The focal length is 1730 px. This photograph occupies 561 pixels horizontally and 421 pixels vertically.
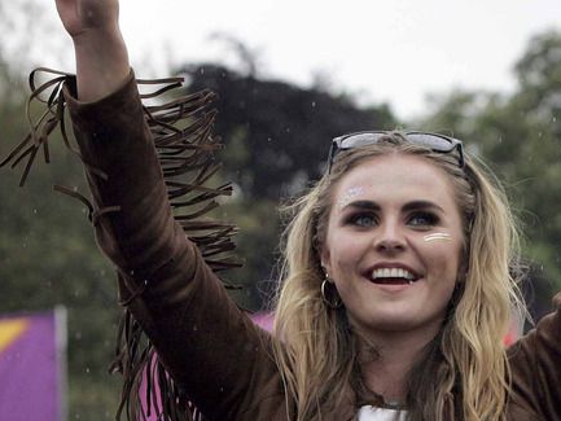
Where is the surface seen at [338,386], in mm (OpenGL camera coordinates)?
(92, -278, -2717)

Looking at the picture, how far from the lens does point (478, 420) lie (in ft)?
8.45

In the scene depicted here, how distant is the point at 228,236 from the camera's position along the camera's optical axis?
117 inches

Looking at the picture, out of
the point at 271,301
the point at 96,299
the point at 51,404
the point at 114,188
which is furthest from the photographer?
the point at 96,299

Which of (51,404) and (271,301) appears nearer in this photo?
(271,301)

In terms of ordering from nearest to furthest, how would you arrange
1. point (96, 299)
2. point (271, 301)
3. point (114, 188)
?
point (114, 188) → point (271, 301) → point (96, 299)

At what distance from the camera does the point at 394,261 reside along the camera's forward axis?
2.78 metres

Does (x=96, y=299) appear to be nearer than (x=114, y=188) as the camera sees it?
No

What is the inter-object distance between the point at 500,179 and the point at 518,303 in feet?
1.26

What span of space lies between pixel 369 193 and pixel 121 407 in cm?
54

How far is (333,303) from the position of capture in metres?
2.89

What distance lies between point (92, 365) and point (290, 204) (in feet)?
55.6

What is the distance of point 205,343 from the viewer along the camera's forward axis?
2662 millimetres

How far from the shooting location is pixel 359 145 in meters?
2.99

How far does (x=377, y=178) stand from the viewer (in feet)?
9.40

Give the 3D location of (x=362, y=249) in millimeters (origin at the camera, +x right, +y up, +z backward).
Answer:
(132, -63, -2790)

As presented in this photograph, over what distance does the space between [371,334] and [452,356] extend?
6.3 inches

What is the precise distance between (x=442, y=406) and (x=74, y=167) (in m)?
17.7

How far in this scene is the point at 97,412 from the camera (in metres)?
19.7

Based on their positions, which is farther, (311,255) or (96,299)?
(96,299)

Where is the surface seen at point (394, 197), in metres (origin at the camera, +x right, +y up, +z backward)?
(0.19, 0.02, -2.83)

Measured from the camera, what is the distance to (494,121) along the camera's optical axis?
92.2 ft

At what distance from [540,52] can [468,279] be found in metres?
27.2
